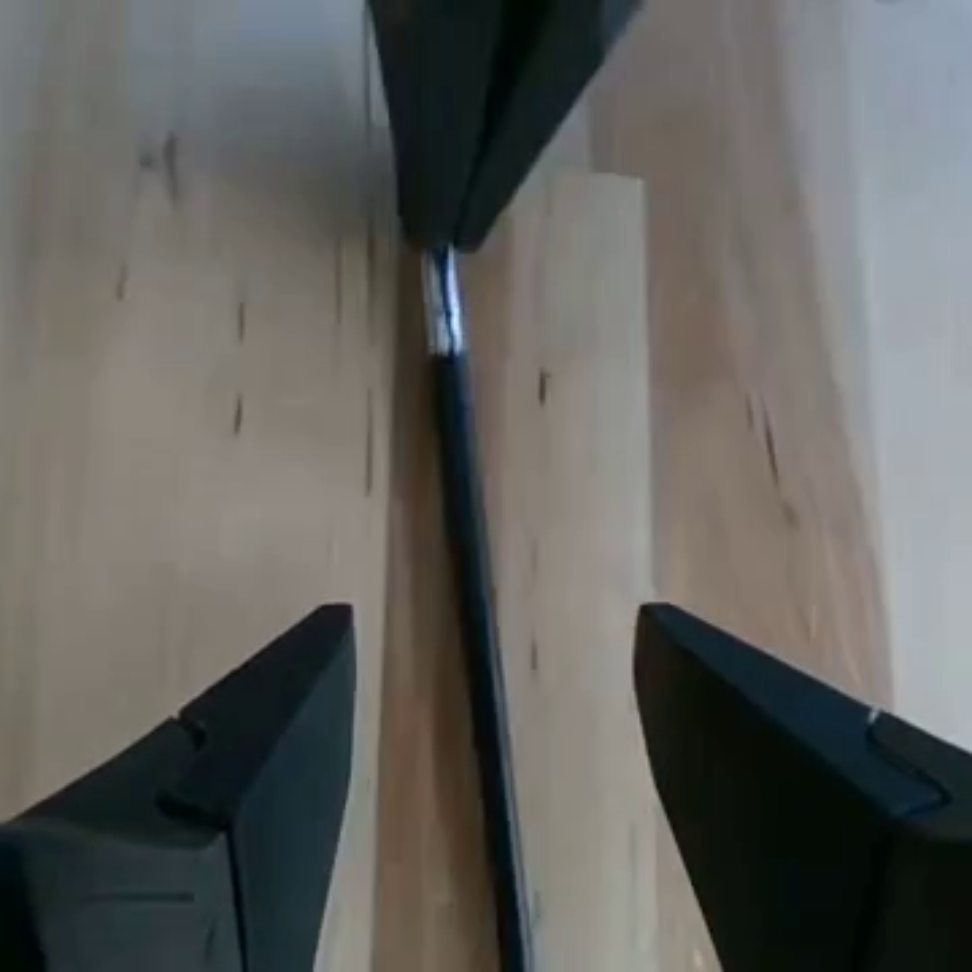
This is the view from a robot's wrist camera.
Along the approach axis only, how far from the fingertips to the brush handle at 468,622 (centimetres)? Roughly is fine.
2
